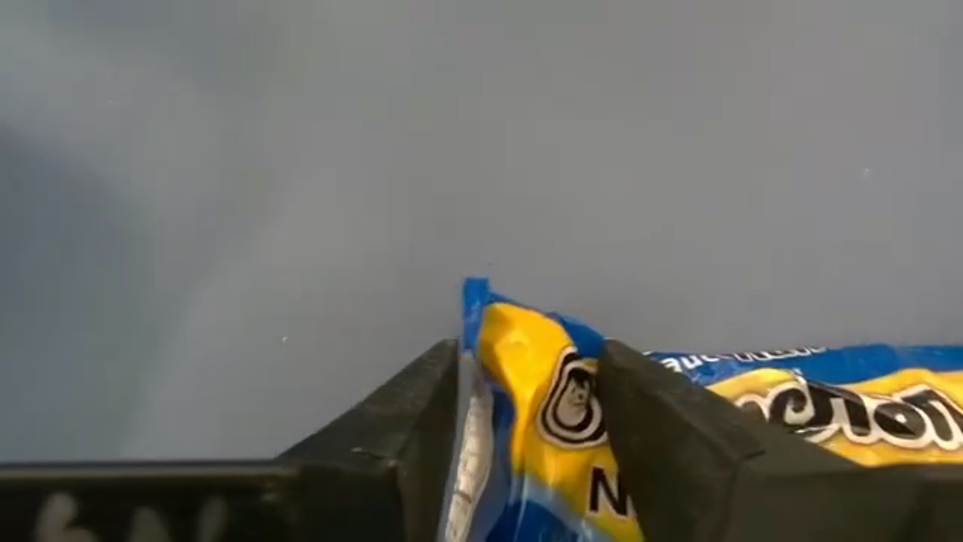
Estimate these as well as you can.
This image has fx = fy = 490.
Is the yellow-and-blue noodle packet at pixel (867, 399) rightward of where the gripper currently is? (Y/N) Y
